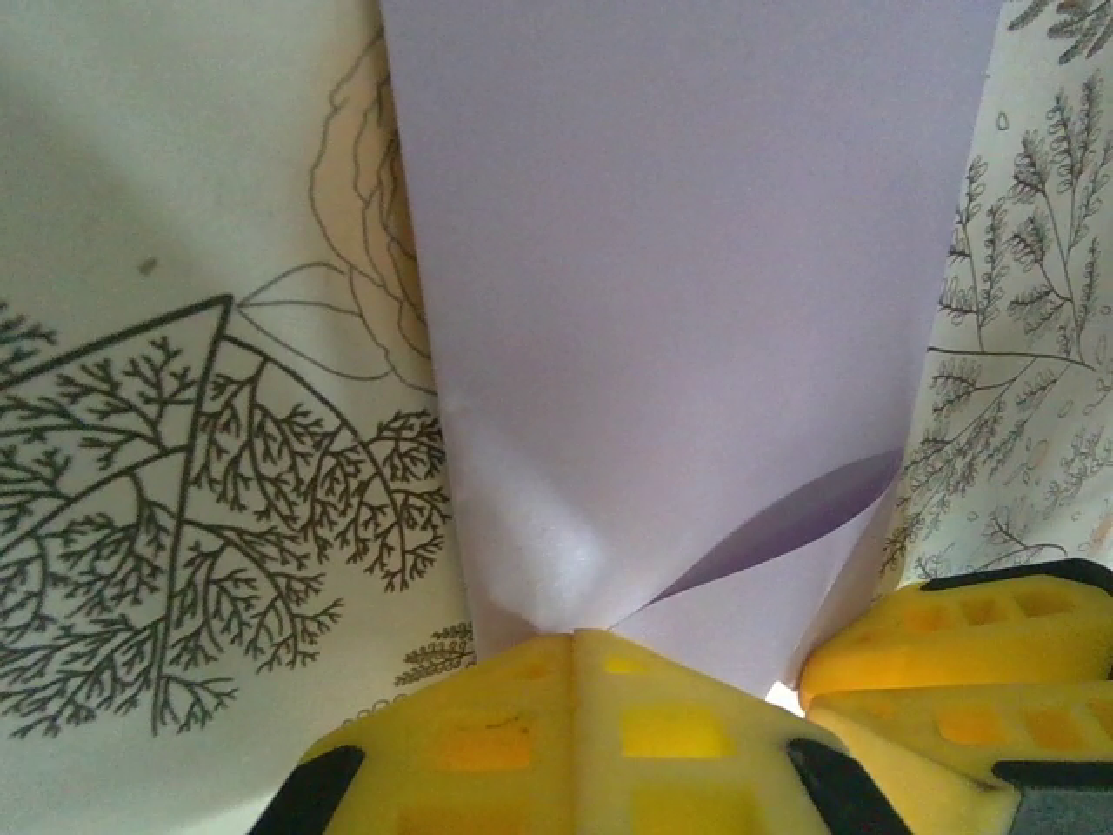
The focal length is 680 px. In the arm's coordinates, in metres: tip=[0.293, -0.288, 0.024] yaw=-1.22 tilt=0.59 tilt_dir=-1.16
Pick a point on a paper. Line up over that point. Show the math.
Paper: pixel (679, 313)
Spot straight below the gripper: (546, 635)
Gap right in the image: about 0.020 m
Gap up in the image: about 0.046 m
Image right, in the arm's axes = (cos(yaw), sin(yaw)) = (cos(-1.22), sin(-1.22)) = (0.344, -0.939)
Image up, in the arm's axes = (-sin(yaw), cos(yaw)) = (0.939, 0.344)
Move = gap right * image right + gap up * image up = 0.020 * (0.344, -0.939) + 0.046 * (0.939, 0.344) = (0.050, -0.003) m
Goal = tip + move = (0.293, -0.288) + (0.050, -0.003) = (0.343, -0.291) m
Distance to move = sqrt(0.050^2 + (-0.003)^2) = 0.050 m
Lined up before the move (within 0.02 m)? 0.050 >= 0.02, so no
